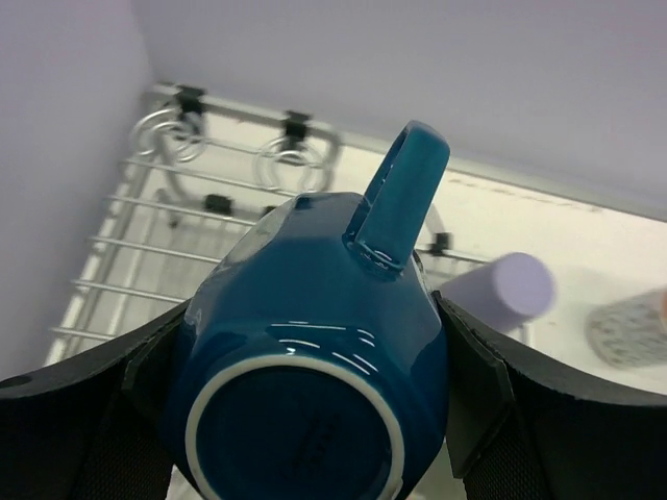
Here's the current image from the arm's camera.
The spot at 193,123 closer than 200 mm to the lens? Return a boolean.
false

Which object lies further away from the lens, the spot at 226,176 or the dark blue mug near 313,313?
the spot at 226,176

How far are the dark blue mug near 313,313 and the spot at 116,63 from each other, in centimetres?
53.7 cm

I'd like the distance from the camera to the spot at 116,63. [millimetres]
483 mm

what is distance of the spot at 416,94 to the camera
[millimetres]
544 mm

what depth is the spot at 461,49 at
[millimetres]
472 mm

